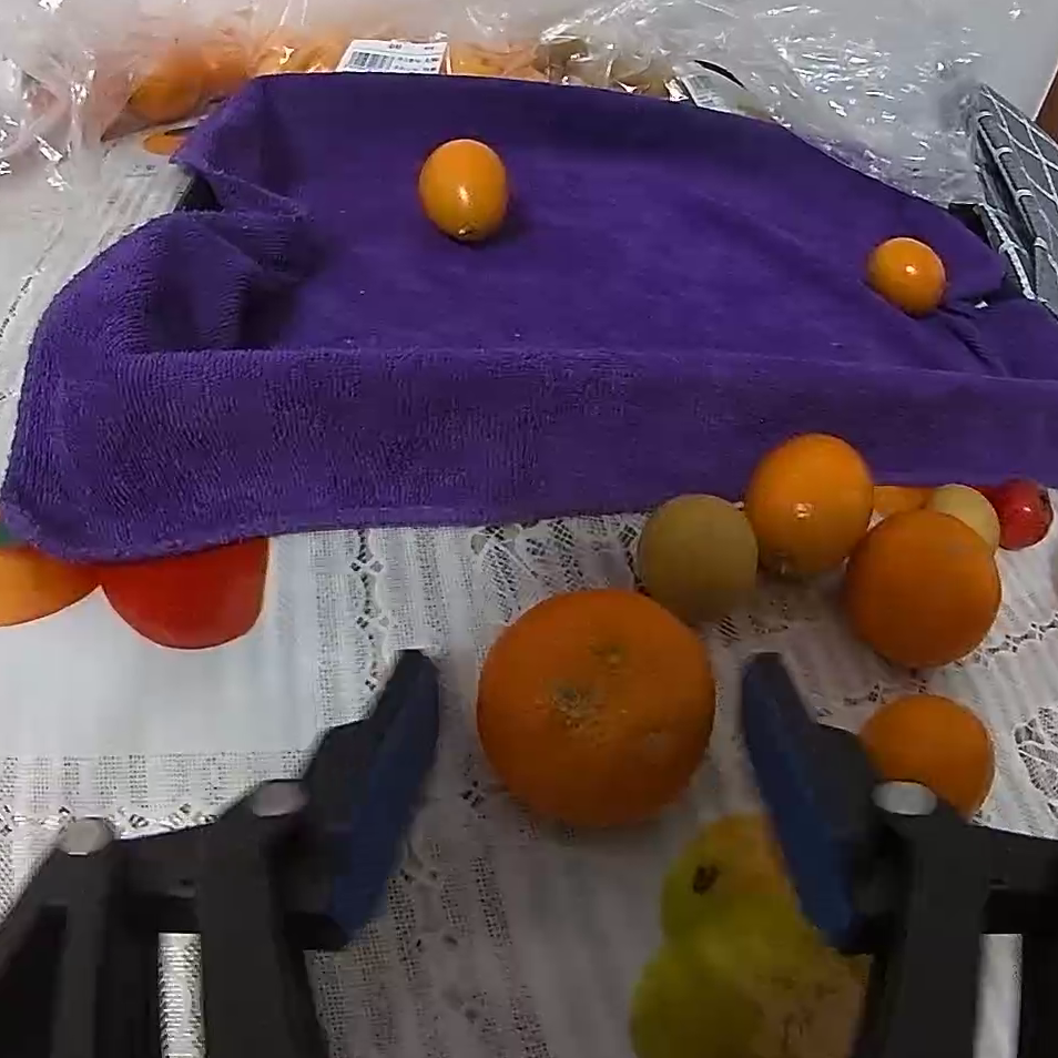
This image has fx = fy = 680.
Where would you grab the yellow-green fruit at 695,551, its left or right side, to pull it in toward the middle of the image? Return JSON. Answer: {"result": "left"}
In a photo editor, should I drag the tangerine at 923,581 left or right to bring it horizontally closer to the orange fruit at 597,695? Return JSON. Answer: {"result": "left"}
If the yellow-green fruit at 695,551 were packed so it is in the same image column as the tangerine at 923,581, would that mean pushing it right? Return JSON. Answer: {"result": "yes"}
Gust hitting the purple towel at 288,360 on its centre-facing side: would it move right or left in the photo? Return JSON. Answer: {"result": "left"}
